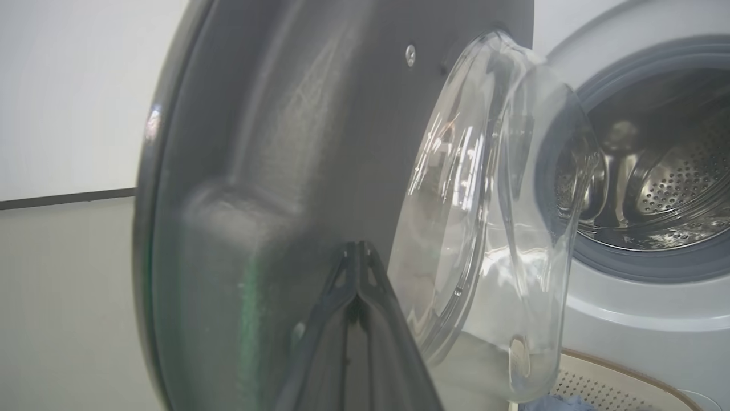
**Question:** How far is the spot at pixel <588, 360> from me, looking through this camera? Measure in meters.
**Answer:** Approximately 0.456 m

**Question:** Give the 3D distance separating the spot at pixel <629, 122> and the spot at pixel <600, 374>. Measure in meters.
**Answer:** Approximately 0.409 m

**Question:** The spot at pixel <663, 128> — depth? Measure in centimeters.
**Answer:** Approximately 33.1 cm

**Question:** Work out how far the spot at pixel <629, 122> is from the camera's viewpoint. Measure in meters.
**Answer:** Approximately 0.343 m

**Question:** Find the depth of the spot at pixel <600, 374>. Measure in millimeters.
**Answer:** Approximately 450 mm

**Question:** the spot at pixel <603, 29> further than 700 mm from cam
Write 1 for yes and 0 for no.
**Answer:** 0

